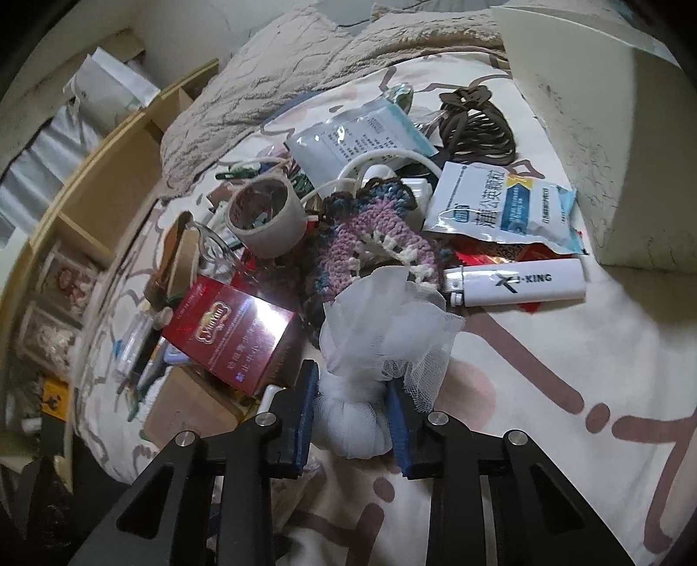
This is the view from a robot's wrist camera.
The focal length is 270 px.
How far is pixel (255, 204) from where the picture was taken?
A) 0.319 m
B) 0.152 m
B)
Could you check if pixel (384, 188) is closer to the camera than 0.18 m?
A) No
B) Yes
B)
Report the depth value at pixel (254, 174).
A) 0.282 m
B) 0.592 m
A)
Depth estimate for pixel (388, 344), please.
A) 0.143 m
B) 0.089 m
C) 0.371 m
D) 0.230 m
B)
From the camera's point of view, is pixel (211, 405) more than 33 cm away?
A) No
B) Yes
A)
